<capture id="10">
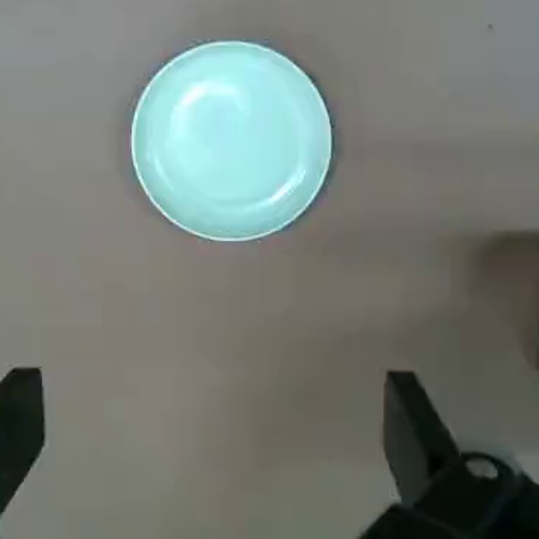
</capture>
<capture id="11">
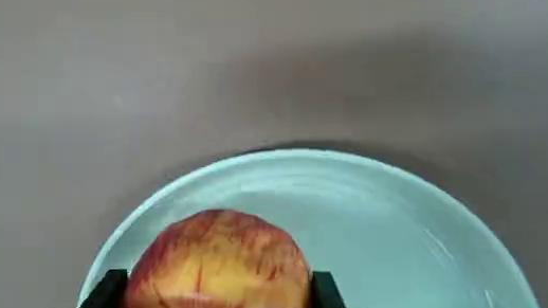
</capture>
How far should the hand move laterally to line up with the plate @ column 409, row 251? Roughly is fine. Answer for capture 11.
Roughly 8 centimetres right for the plate @ column 409, row 251.
